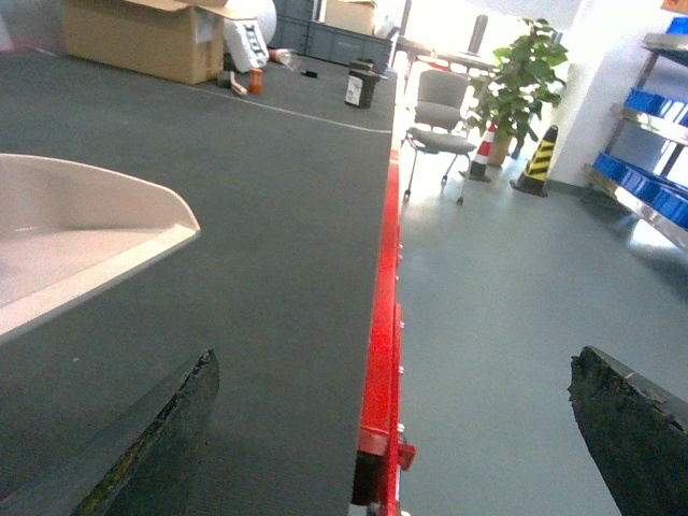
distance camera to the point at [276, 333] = 19.8 inches.
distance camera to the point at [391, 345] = 20.6 inches.
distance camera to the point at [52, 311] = 8.7 inches.
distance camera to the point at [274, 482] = 13.8 inches.
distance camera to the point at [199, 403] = 3.5 inches.
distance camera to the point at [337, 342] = 20.2 inches.
